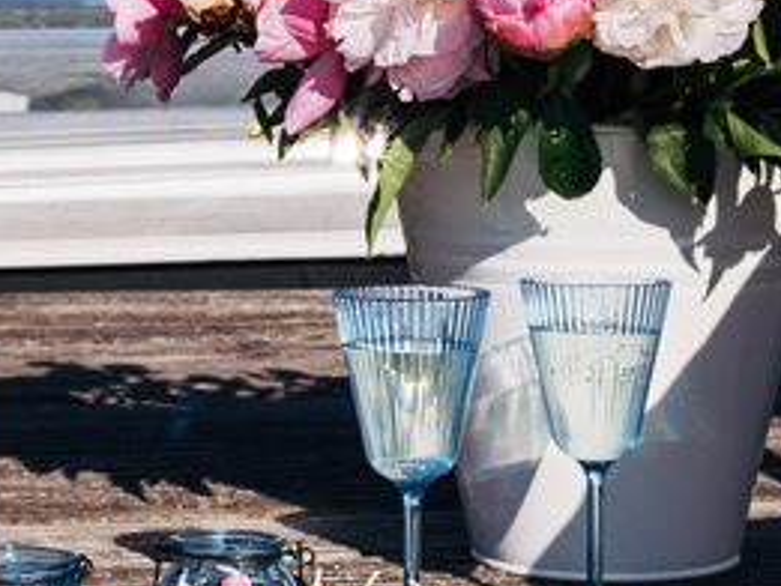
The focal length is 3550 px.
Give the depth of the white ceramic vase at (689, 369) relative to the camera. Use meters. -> It's about 2.00 m away.
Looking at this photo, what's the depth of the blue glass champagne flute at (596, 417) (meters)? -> 1.88 m.
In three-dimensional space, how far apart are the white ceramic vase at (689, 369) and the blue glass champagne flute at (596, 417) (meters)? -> About 0.13 m.
